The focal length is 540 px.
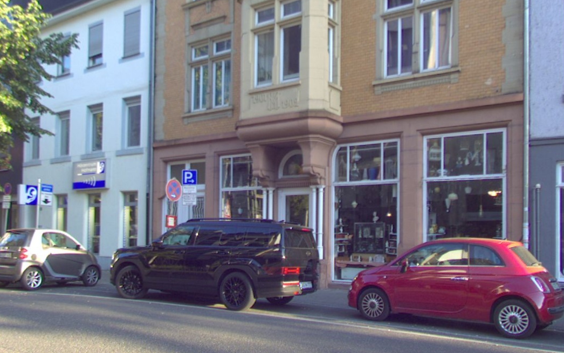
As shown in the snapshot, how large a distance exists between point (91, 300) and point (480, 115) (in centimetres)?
963

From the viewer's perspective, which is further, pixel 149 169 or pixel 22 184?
pixel 22 184

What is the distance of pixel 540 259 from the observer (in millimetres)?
8746

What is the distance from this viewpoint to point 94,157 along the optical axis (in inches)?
812

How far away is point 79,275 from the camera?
14.1 metres

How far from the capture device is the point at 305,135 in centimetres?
1413

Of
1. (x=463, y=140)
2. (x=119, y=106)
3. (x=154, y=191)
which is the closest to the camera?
(x=463, y=140)

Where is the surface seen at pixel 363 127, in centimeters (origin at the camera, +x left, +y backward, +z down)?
(-212, -1443, -125)

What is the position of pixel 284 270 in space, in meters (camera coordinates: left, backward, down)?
(-0.03, -9.66, 1.64)

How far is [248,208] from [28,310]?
33.1ft

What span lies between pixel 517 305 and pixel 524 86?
19.6 feet

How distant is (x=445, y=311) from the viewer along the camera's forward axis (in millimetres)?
8789

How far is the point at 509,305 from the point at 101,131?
1799 cm

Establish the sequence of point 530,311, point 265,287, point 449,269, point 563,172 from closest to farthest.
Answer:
point 530,311
point 449,269
point 265,287
point 563,172

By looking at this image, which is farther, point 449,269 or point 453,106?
point 453,106

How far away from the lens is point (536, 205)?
1205 cm

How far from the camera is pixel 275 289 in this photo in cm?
974

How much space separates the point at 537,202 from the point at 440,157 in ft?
8.21

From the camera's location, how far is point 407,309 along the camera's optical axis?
915 cm

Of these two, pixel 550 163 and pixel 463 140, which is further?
pixel 463 140

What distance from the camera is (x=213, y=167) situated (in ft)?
56.5

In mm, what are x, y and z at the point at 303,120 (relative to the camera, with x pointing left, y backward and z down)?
(-517, -13939, -1371)

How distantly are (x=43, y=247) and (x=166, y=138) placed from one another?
20.9ft
